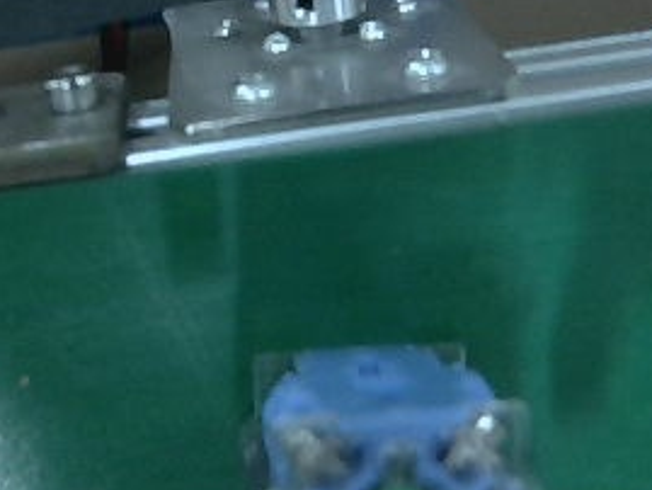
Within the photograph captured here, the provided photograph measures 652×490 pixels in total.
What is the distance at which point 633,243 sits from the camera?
0.163 m

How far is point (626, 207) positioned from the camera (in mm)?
160

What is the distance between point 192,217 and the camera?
15.2 centimetres

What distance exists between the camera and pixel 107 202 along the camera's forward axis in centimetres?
15.0

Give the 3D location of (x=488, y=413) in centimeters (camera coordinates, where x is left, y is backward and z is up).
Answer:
(-2.2, -15.4, -2.3)

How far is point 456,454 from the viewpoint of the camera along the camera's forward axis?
151 mm

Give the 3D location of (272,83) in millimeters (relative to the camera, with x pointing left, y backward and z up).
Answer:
(8, -160, 23)

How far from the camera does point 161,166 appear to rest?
0.488 ft

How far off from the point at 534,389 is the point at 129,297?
0.062 meters

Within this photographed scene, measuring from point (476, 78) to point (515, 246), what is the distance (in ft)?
0.080

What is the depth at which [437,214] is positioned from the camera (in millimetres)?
157

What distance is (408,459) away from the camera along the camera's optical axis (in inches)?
5.96

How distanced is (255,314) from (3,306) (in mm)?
35

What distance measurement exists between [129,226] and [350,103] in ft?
0.113

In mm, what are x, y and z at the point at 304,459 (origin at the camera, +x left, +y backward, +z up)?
(3, -150, -28)

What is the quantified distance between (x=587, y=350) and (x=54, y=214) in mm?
81

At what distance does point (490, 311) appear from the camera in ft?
0.542

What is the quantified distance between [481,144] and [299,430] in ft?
0.149
